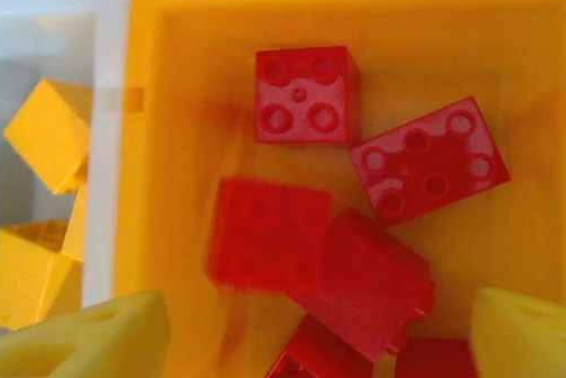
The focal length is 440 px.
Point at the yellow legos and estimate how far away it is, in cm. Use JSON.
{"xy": [47, 129], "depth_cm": 18.0}
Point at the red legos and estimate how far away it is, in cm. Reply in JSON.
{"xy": [428, 157], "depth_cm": 15.1}
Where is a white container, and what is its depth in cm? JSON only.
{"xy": [25, 6], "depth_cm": 12.9}
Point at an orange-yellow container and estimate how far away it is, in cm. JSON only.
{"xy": [361, 0], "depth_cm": 10.8}
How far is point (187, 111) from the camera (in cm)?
13.1
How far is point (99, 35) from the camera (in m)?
0.122
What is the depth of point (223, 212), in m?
0.139
